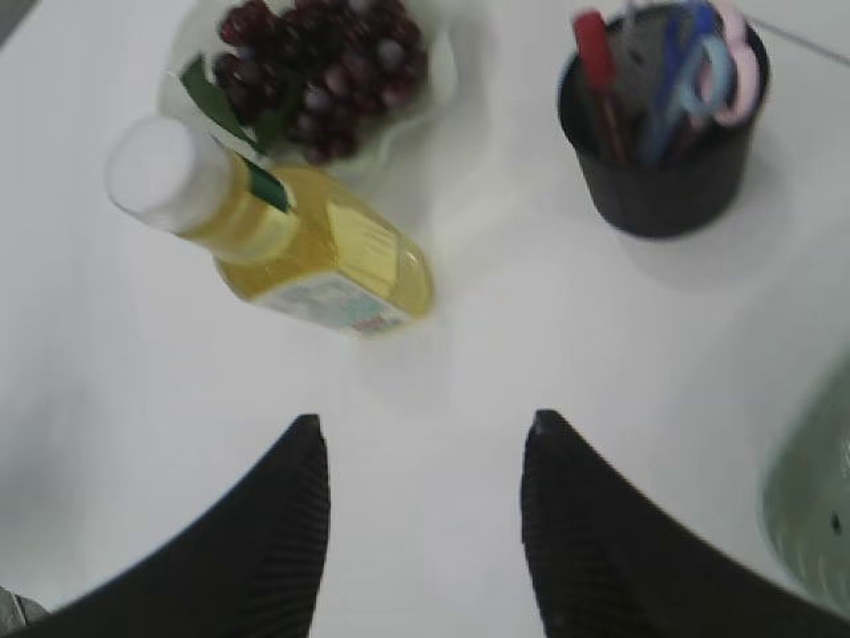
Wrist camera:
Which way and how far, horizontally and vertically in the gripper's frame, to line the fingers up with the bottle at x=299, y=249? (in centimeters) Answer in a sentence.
To line the gripper up with the bottle at x=299, y=249 in its own frame, it should move 4.9 cm left and 2.5 cm down.

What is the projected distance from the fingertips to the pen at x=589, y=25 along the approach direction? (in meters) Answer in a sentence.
The approach depth from the fingertips to the pen at x=589, y=25 is about 0.189 m.

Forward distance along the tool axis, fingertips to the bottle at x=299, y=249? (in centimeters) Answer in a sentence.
For the fingertips to be even with the bottle at x=299, y=249, the arm must advance 16.3 cm.

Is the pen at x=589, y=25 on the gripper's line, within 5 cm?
No

